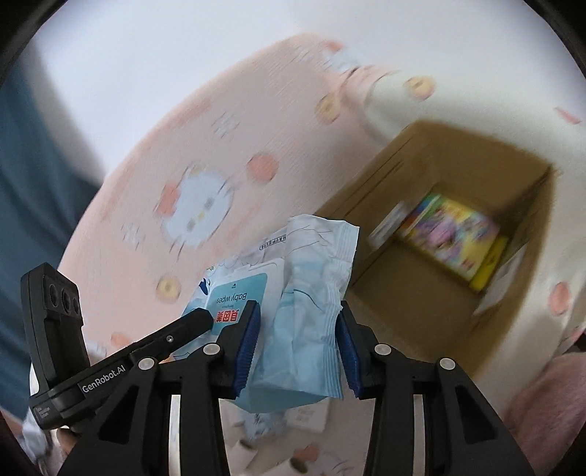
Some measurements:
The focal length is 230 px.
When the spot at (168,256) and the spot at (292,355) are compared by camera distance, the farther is the spot at (168,256).
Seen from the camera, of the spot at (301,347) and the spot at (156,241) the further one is the spot at (156,241).
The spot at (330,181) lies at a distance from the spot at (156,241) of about 40.7 centimeters.
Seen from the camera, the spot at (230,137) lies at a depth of 40.9 centimeters.
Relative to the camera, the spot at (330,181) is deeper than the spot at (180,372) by 40.7 centimeters.
